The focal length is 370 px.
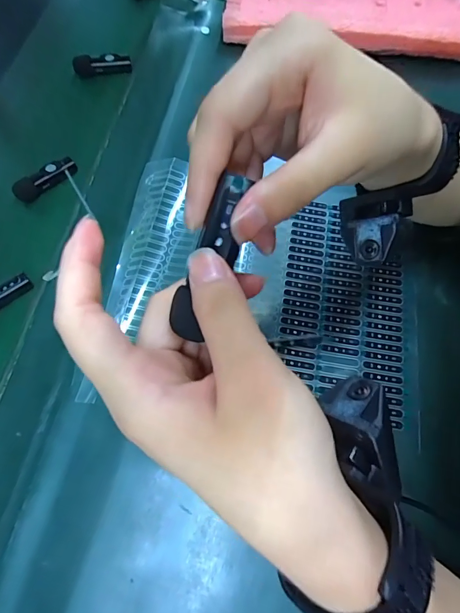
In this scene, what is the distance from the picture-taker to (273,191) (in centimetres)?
12.6

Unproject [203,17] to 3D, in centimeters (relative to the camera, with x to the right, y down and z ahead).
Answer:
(-3.3, -35.7, 46.1)

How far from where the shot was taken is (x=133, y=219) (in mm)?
347

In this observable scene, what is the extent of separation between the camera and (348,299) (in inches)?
12.91

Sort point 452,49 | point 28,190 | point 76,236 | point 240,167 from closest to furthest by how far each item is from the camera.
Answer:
point 76,236 < point 240,167 < point 28,190 < point 452,49

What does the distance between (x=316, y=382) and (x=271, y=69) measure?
0.233 m

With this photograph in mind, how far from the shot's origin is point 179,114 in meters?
0.406

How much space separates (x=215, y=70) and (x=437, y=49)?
0.843 feet

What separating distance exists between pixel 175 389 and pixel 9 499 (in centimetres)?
23.2

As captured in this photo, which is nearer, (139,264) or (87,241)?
(87,241)

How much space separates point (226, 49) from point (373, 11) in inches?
7.57

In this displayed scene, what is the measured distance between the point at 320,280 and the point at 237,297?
0.227m

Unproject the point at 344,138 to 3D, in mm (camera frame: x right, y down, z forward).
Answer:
(41, -60, 132)

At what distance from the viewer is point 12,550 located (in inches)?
9.81

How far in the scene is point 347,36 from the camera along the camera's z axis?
421 mm

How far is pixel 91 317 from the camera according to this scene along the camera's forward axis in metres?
0.118

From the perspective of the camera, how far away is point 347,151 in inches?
5.21

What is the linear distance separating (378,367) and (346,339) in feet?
0.114

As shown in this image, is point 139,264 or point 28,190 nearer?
point 139,264

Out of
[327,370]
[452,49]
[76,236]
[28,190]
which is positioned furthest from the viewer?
[452,49]

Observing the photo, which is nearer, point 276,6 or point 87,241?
point 87,241

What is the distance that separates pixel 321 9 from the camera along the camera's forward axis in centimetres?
45.5

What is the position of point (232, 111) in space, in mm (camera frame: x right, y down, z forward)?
(1, -64, 123)
